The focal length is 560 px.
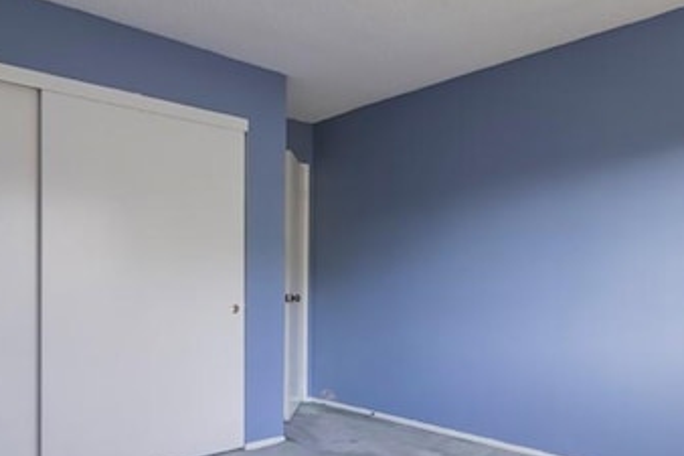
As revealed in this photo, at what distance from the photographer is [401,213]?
449 cm

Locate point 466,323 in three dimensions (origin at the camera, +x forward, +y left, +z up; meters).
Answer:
(4.01, -0.84, -0.68)

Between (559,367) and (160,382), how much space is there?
95.1 inches

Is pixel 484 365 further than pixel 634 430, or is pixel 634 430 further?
pixel 484 365

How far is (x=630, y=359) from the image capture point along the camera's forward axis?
10.8ft

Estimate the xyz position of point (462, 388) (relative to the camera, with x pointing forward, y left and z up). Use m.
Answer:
(3.98, -0.82, -1.14)

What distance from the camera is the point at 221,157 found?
357 centimetres

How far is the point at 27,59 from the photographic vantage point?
277 cm

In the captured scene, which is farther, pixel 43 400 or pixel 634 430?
pixel 634 430

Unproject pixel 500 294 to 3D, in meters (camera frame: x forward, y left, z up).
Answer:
(3.87, -1.03, -0.46)

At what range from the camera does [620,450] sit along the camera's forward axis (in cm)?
327

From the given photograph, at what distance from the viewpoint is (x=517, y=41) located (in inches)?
144

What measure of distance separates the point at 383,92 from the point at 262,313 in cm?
195

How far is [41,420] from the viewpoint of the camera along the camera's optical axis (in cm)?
263

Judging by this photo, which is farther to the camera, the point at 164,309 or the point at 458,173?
the point at 458,173

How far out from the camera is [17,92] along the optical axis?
108 inches

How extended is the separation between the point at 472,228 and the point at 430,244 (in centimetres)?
36

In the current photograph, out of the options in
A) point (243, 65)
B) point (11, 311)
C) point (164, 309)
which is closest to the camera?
point (11, 311)

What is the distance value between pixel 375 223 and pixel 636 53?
204 cm

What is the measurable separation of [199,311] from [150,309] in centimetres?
34

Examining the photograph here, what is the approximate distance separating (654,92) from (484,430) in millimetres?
2265

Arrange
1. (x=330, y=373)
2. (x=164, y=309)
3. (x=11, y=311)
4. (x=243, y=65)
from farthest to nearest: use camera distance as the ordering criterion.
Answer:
(x=330, y=373) > (x=243, y=65) > (x=164, y=309) > (x=11, y=311)

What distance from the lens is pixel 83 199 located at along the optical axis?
290 cm
